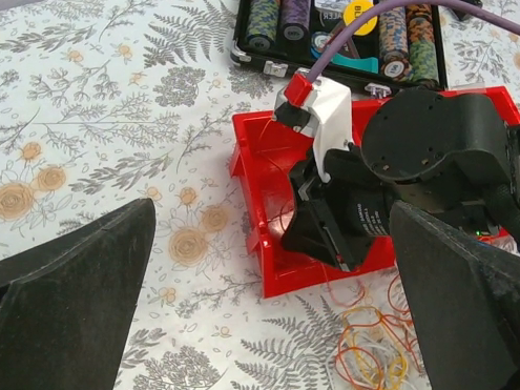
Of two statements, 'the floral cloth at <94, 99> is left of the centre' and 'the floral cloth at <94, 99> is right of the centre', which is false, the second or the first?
The second.
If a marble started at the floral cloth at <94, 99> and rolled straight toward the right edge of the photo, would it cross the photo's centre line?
Yes.
